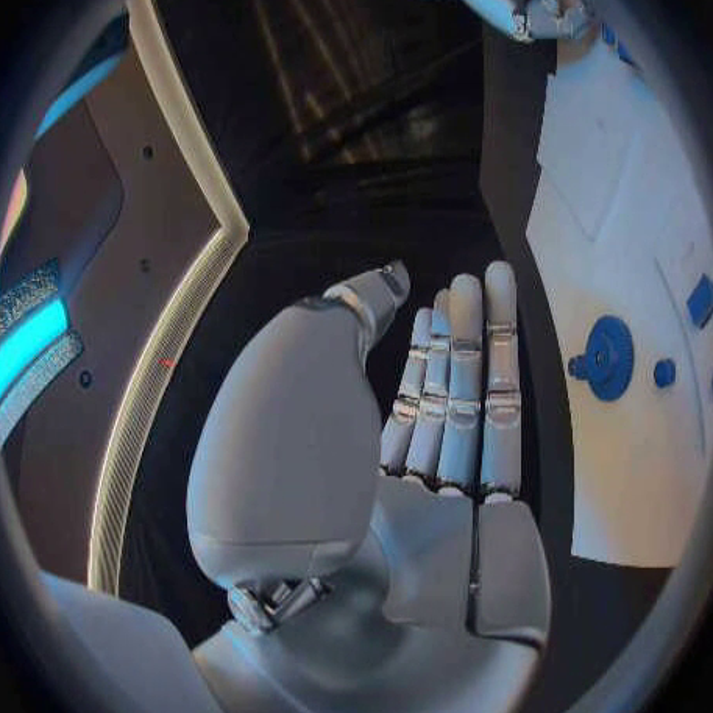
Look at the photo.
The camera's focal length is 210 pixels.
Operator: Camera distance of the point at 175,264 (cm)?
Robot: 104.9 cm
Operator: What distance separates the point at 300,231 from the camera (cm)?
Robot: 115.7 cm
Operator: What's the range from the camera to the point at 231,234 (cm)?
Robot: 127.7 cm
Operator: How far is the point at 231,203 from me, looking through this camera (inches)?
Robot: 46.9 in
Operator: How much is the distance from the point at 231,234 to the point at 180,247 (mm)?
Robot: 382 mm
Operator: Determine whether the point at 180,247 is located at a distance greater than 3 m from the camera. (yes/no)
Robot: no
